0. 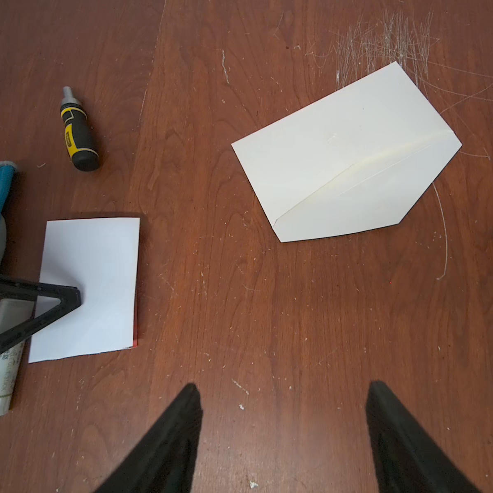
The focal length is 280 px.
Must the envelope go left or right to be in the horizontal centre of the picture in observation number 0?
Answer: left
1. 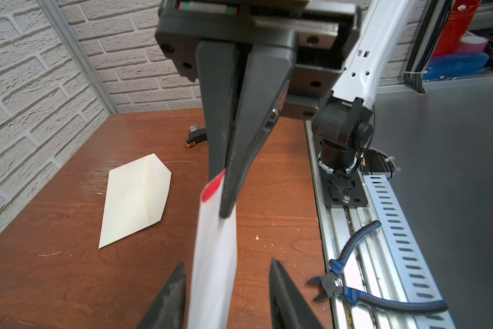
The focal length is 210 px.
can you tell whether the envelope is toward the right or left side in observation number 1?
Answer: left
